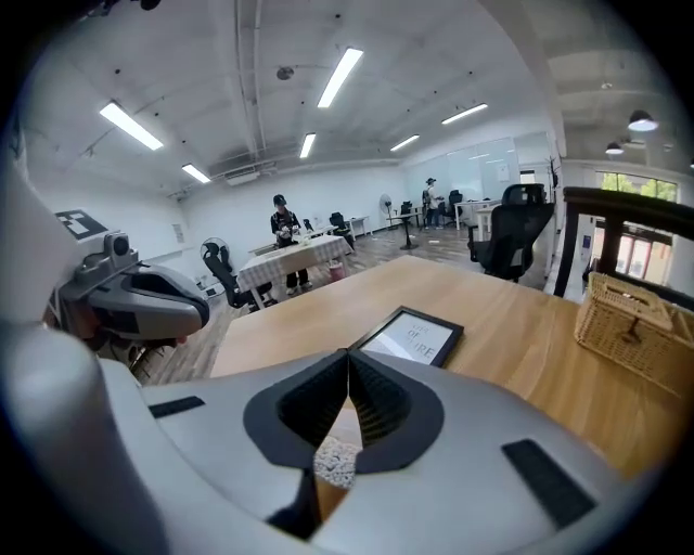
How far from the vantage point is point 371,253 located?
399.3 cm

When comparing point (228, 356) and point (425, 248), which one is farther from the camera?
point (425, 248)

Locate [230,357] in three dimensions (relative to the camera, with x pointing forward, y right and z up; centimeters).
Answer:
(35.4, -32.0, -22.7)

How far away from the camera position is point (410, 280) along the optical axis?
54.8 cm

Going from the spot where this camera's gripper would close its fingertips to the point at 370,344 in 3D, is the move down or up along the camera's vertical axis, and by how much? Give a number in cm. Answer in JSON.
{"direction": "down", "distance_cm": 9.1}

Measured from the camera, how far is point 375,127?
4256 millimetres

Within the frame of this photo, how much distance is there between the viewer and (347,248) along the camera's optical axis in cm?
201.1

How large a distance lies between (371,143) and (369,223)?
3.114 m

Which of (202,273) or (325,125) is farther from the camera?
(202,273)

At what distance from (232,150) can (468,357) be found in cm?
539.8

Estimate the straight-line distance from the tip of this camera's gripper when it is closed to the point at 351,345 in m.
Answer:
0.233

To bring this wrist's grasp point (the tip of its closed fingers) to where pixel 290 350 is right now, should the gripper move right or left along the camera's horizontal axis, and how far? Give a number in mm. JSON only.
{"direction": "left", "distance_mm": 134}

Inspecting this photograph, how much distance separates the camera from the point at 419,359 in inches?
9.83

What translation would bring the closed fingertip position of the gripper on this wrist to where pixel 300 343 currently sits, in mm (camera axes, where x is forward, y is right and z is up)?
(267, -112, -119)

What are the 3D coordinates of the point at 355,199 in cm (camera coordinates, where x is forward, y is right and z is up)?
(589.5, 20.6, 276.1)

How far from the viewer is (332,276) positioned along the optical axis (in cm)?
273.5

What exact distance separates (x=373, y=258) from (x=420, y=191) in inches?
171.60

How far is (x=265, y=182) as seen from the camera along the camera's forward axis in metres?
4.568

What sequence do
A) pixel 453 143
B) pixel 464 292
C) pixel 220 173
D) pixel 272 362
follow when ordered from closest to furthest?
pixel 272 362 < pixel 464 292 < pixel 220 173 < pixel 453 143

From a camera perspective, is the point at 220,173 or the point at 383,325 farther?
the point at 220,173

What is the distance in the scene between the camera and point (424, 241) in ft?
13.103

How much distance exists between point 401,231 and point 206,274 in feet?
22.829

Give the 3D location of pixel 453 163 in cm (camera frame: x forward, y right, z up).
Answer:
(425.3, 342.7, 361.5)

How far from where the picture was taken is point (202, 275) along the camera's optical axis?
14.158 ft

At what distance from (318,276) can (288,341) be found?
2.895 m

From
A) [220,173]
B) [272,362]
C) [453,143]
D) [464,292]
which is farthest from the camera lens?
[453,143]

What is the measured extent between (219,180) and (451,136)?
750.0 centimetres
